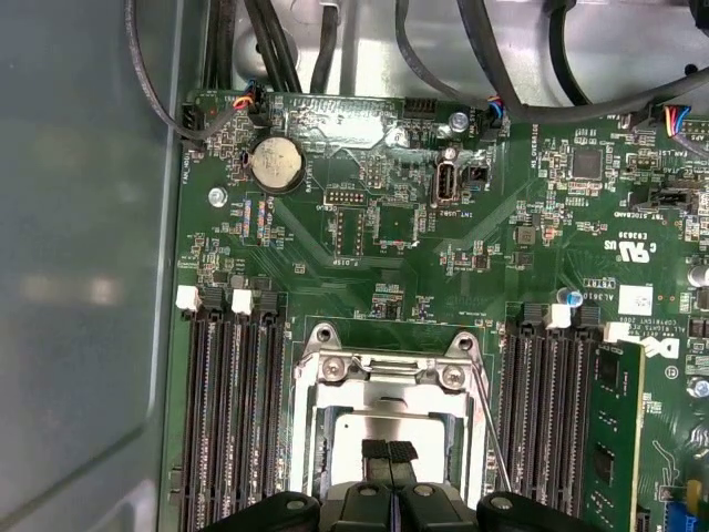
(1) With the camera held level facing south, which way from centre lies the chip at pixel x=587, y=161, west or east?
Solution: West.
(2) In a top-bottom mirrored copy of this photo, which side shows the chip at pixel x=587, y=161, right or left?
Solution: Right.
